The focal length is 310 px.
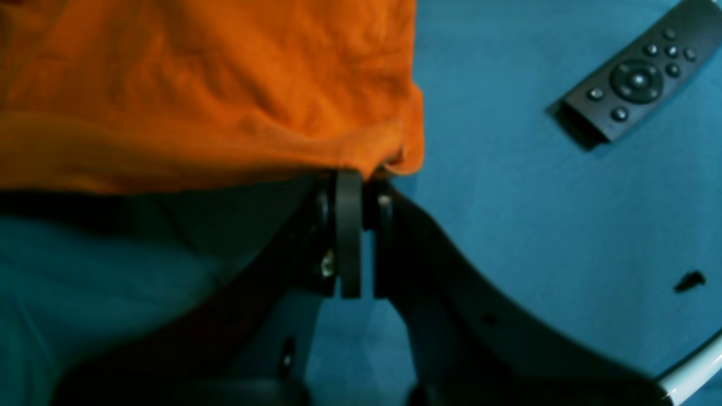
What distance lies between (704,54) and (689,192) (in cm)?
8.8

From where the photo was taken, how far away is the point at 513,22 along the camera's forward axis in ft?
0.73

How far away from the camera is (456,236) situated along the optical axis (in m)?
0.20

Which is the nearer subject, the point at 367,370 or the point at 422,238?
the point at 422,238

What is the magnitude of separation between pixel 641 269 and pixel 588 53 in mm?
145

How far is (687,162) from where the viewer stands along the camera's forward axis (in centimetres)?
18.8

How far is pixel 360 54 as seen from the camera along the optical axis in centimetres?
17.4

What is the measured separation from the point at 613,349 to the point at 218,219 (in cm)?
25.7

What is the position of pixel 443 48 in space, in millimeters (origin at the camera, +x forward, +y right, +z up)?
(224, 59, 113)

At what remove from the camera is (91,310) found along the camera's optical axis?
0.21 metres

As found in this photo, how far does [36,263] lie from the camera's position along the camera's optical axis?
0.23 meters

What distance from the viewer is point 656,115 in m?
0.20

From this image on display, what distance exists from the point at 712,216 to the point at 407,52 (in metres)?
0.20

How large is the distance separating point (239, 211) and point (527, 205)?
0.19 meters

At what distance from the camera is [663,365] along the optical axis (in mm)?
169

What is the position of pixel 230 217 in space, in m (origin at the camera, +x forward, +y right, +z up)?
(0.212, -0.090, -0.010)

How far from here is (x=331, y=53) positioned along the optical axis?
0.18 metres

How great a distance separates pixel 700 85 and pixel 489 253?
0.583 feet

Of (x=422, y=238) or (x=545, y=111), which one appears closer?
(x=422, y=238)

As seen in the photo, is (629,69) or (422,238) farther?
(629,69)

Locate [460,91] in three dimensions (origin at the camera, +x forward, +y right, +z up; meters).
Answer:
(0.216, 0.069, 0.079)
